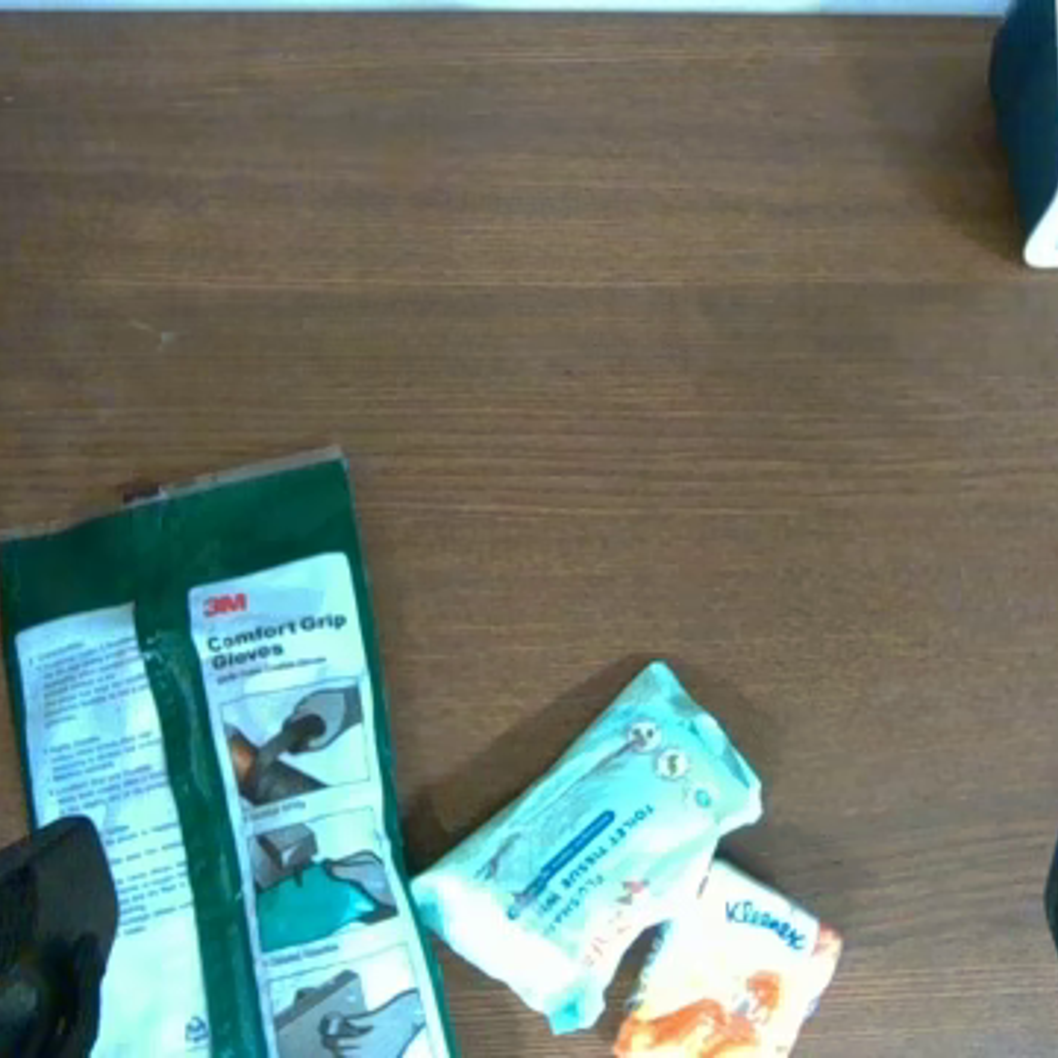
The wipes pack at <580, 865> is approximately 6.2 centimetres in width.
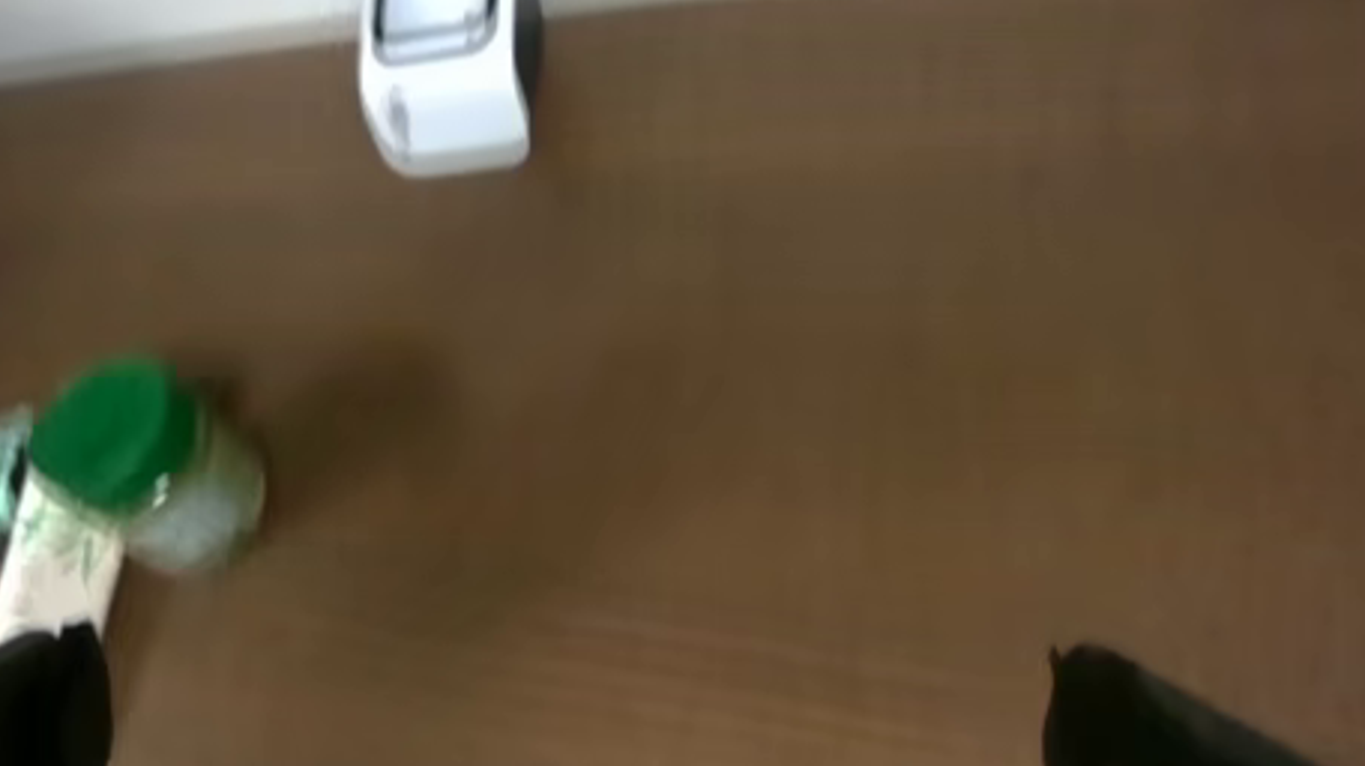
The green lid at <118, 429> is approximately 5.9 centimetres in width.
